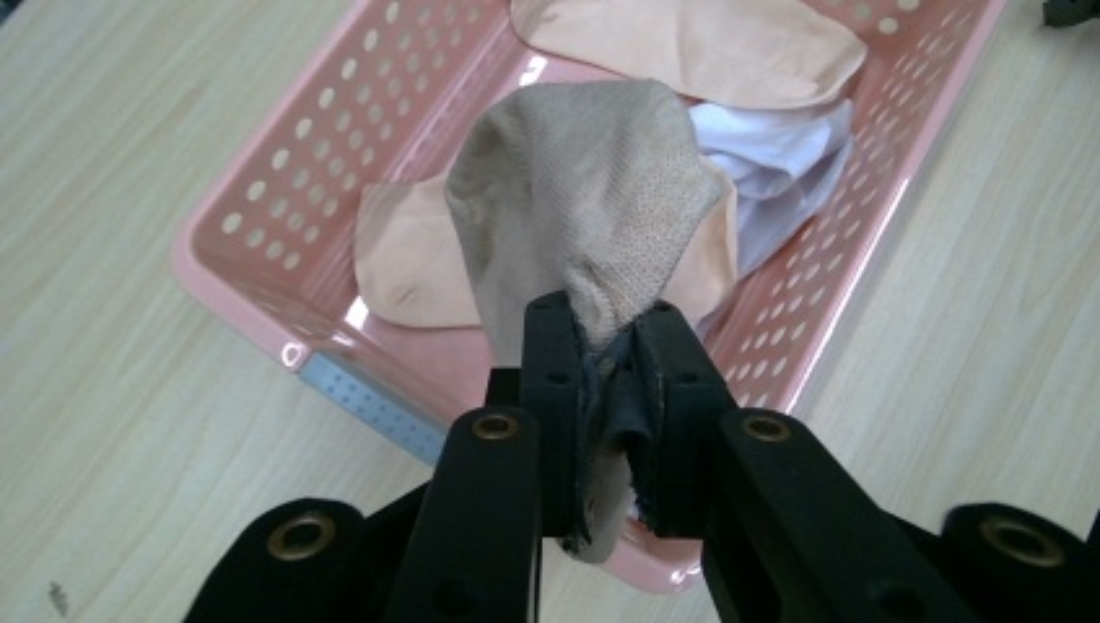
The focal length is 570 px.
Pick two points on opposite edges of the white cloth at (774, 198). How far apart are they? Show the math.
True span ≈ 6.9 cm
Opposite edges: (771, 112), (776, 250)
Apparent span = √((776 - 771)² + (250 - 112)²) = 138 px
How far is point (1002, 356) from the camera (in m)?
0.273
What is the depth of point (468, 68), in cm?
29.3
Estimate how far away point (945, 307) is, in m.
0.277
